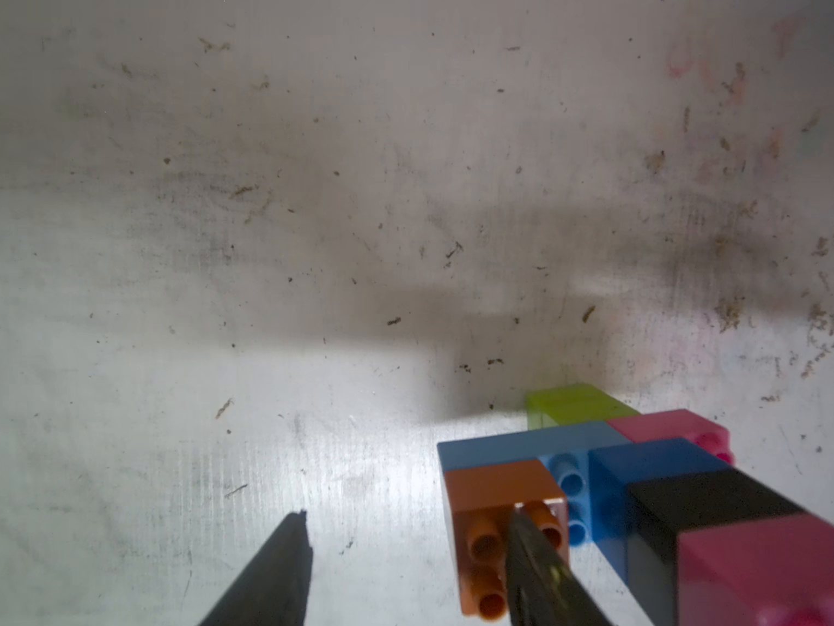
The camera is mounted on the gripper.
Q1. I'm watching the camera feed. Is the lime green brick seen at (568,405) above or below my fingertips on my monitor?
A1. Above

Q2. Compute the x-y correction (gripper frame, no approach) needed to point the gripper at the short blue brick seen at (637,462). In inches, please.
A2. right 3 and up 0

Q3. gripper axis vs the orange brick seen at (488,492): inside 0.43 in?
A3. No

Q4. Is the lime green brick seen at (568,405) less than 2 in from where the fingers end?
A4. No

